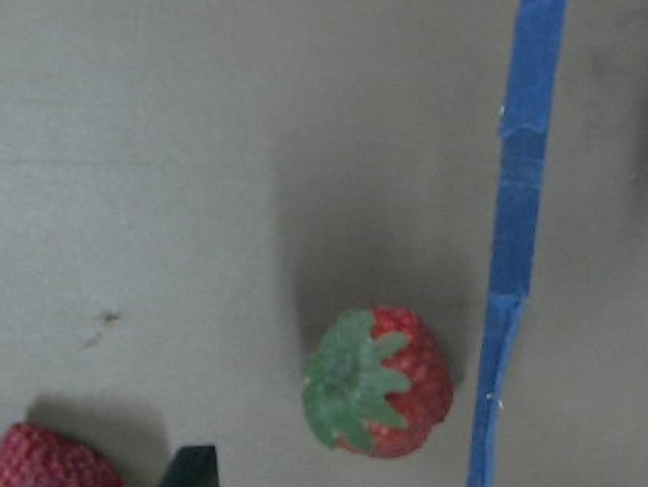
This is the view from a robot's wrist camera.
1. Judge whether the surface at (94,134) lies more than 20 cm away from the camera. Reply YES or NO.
NO
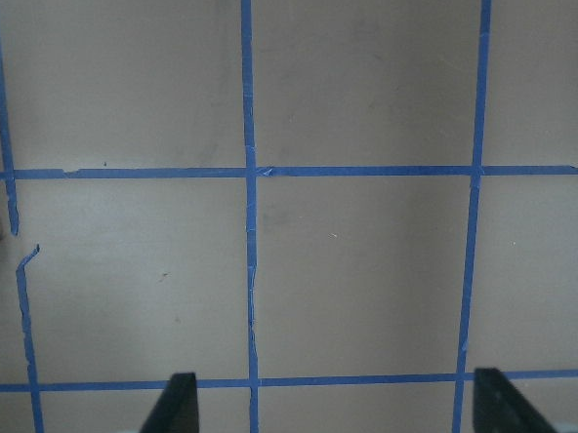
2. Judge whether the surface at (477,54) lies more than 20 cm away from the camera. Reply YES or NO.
YES
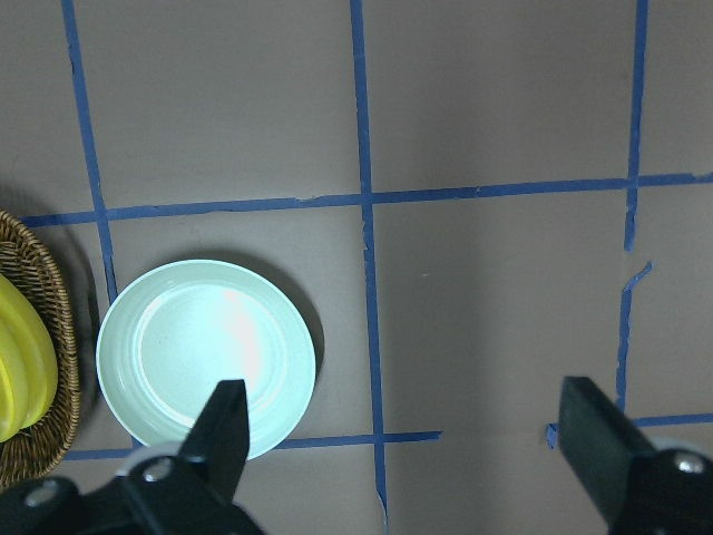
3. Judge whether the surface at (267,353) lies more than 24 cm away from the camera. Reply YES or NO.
YES
